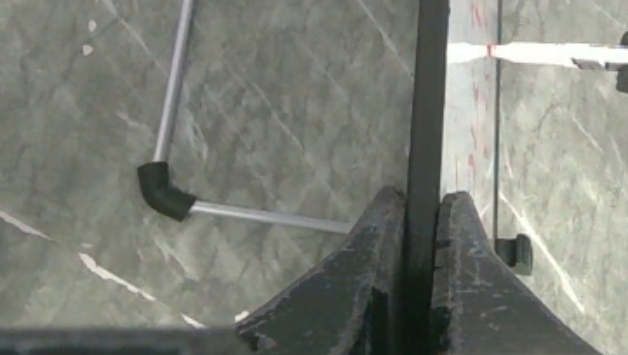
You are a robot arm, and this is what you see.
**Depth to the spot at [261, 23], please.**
0.343 metres.

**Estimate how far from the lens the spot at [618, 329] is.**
0.374 metres.

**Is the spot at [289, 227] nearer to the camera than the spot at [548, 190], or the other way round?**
The spot at [289, 227].

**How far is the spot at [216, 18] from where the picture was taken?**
0.334 metres.

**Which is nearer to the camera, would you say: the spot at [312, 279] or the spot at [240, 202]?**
The spot at [312, 279].

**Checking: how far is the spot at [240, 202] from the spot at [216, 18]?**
0.082 metres.

